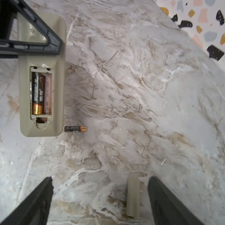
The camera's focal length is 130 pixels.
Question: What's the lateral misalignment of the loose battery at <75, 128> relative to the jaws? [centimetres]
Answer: 4.8 cm to the left.

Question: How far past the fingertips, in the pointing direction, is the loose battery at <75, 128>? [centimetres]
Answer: 14.9 cm.

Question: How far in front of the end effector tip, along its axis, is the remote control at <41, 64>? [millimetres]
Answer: 83 mm.

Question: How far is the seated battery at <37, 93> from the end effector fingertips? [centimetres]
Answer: 11.1 cm.

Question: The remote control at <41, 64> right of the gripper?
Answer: No.

